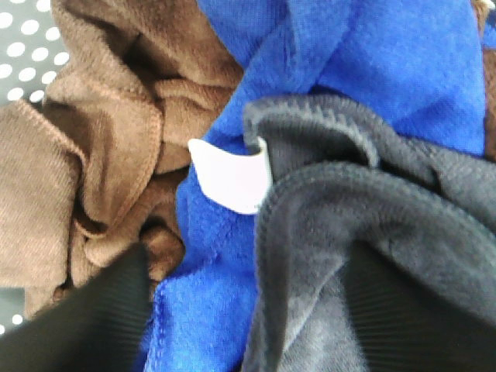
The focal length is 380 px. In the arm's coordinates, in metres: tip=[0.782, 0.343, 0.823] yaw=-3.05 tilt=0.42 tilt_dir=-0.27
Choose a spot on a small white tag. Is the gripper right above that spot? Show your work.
Small white tag: pixel (233, 174)
Where the gripper would land: (247, 268)
Offset right in the image ≈ -0.006 m
Offset up in the image ≈ 0.029 m
Image right, in the arm's axes = (cos(yaw), sin(yaw)) = (cos(-3.05), sin(-3.05)) = (-0.996, -0.091)
Image up, in the arm's axes = (-sin(yaw), cos(yaw)) = (0.091, -0.996)
Move = offset right × image right + offset up × image up = -0.006 × (-0.996, -0.091) + 0.029 × (0.091, -0.996) = (0.009, -0.028) m
Goal = tip + move = (0.782, 0.343) + (0.009, -0.028) = (0.791, 0.315) m
Distance to move = √(0.009² + (-0.028)²) = 0.029 m
Lined up (within 0.02 m)? 0.029 ≥ 0.02, so no
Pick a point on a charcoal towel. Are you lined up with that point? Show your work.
Charcoal towel: pixel (372, 201)
Where the gripper would land: (247, 268)
Offset right in the image ≈ 0.035 m
Offset up in the image ≈ 0.023 m
Image right, in the arm's axes = (cos(yaw), sin(yaw)) = (cos(-3.05), sin(-3.05)) = (-0.996, -0.091)
Image up, in the arm's axes = (-sin(yaw), cos(yaw)) = (0.091, -0.996)
Move = offset right × image right + offset up × image up = 0.035 × (-0.996, -0.091) + 0.023 × (0.091, -0.996) = (-0.033, -0.026) m
Goal = tip + move = (0.782, 0.343) + (-0.033, -0.026) = (0.749, 0.317) m
Distance to move = √((-0.033)² + (-0.026)²) = 0.042 m
Lined up (within 0.02 m)? 0.042 ≥ 0.02, so no
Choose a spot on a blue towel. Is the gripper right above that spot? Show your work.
Blue towel: pixel (372, 63)
Where the gripper would land: (247, 268)
Offset right in the image ≈ 0.032 m
Offset up in the image ≈ 0.063 m
Image right, in the arm's axes = (cos(yaw), sin(yaw)) = (cos(-3.05), sin(-3.05)) = (-0.996, -0.091)
Image up, in the arm's axes = (-sin(yaw), cos(yaw)) = (0.091, -0.996)
Move = offset right × image right + offset up × image up = 0.032 × (-0.996, -0.091) + 0.063 × (0.091, -0.996) = (-0.026, -0.066) m
Goal = tip + move = (0.782, 0.343) + (-0.026, -0.066) = (0.756, 0.277) m
Distance to move = √((-0.026)² + (-0.066)²) = 0.071 m
Lined up (within 0.02 m)? 0.071 ≥ 0.02, so no
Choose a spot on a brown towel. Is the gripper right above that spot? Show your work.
Brown towel: pixel (101, 139)
Where the gripper would land: (247, 268)
Offset right in the image ≈ -0.076 m
Offset up in the image ≈ 0.032 m
Image right, in the arm's axes = (cos(yaw), sin(yaw)) = (cos(-3.05), sin(-3.05)) = (-0.996, -0.091)
Image up, in the arm's axes = (-sin(yaw), cos(yaw)) = (0.091, -0.996)
Move = offset right × image right + offset up × image up = -0.076 × (-0.996, -0.091) + 0.032 × (0.091, -0.996) = (0.079, -0.025) m
Goal = tip + move = (0.782, 0.343) + (0.079, -0.025) = (0.861, 0.318) m
Distance to move = √(0.079² + (-0.025)²) = 0.083 m
Lined up (within 0.02 m)? 0.083 ≥ 0.02, so no
